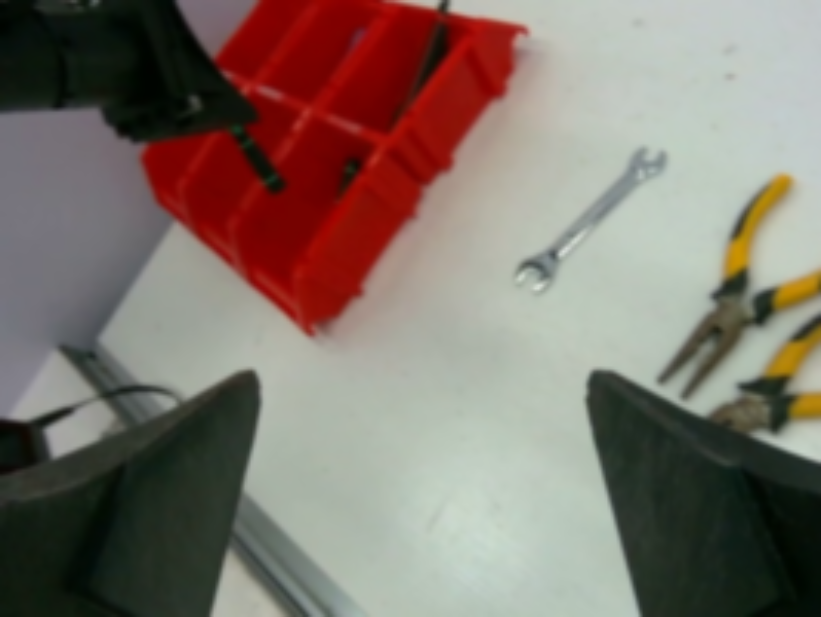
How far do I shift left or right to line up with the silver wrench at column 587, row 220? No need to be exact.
Around 0.13 meters to the right.
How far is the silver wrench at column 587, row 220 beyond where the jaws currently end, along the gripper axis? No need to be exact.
Approx. 0.25 meters.
